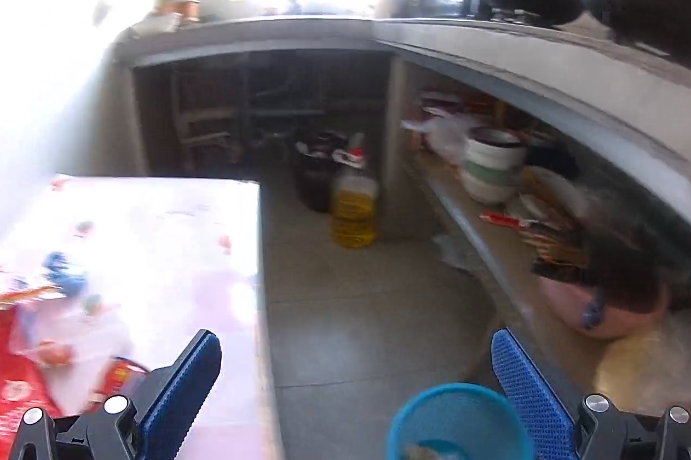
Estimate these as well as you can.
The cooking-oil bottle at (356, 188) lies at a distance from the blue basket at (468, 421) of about 80.3cm.
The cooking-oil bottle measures 15.0cm across.
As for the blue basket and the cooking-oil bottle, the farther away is the cooking-oil bottle.
